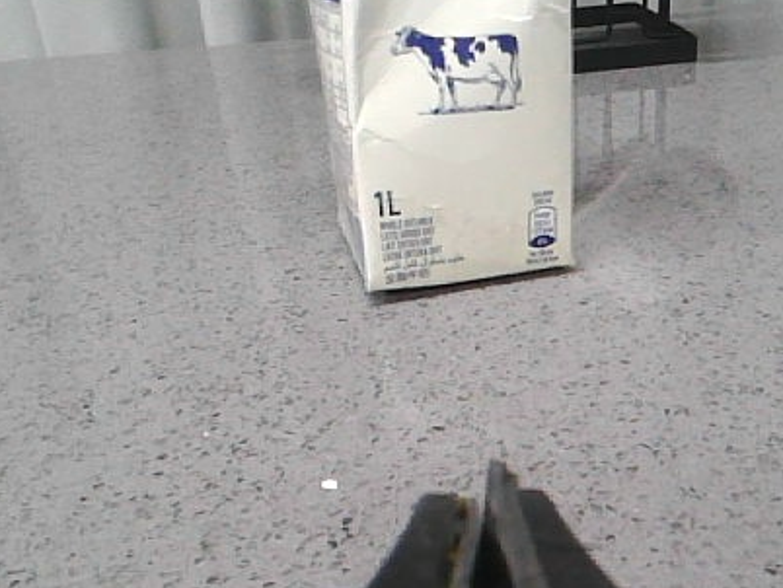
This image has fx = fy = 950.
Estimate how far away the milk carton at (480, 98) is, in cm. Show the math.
Physical size ~ 7.8 cm
Endpoints: (326, 100), (569, 98)
Apparent size = sqrt((569 - 326)**2 + (100 - 98)**2) = 243 px
Distance from the camera = focal length * physical size / apparent size = 950 * 7.8 / 243 = 30.5 cm
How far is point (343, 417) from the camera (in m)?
0.263
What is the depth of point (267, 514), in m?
0.227
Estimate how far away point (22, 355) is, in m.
0.306
